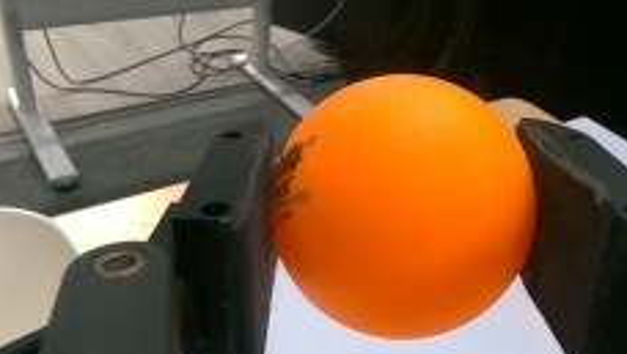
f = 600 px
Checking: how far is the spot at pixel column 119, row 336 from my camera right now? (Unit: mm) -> roughly 64 millimeters
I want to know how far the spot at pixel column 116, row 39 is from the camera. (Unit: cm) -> roughly 242.1 centimeters
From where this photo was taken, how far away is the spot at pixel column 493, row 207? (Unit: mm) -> roughly 92 millimeters
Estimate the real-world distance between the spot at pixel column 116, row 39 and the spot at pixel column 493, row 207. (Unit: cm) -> roughly 251.5 centimeters
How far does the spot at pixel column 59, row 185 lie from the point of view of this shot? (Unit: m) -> roughly 1.570 meters
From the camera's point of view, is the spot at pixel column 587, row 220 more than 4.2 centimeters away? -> yes
